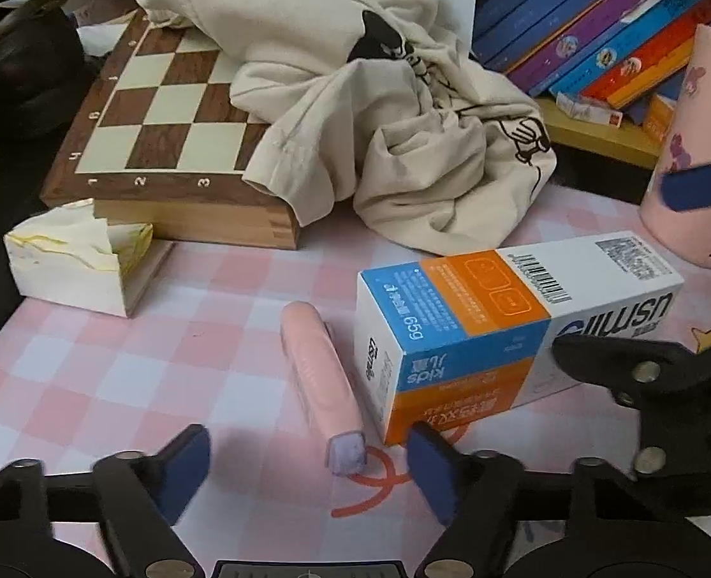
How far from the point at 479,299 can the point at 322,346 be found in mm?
60

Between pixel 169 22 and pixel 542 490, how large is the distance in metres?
0.314

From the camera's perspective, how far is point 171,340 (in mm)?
203

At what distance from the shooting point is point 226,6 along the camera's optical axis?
0.631ft

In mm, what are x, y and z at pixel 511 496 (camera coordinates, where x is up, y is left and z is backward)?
(-38, -30, -80)

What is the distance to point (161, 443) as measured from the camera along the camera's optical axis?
164 mm

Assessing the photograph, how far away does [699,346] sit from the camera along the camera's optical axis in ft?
0.734

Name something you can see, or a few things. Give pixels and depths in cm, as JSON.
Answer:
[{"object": "pink tube", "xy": [321, 385], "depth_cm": 16.2}, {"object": "checked counter", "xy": [87, 362], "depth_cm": 18.8}, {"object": "pink cup", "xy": [706, 152], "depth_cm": 24.6}]

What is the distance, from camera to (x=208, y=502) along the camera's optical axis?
0.148 meters

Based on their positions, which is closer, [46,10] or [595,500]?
[595,500]

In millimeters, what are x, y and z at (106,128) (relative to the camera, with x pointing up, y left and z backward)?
(95, 140, -236)

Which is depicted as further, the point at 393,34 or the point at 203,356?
the point at 393,34

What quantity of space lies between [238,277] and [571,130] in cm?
28.2

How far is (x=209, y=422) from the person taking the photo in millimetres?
173

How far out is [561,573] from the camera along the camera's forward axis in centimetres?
5.5

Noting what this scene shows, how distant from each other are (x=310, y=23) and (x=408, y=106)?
6.9cm

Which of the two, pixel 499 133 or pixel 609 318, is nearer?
pixel 609 318

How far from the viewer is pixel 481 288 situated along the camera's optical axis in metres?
0.161
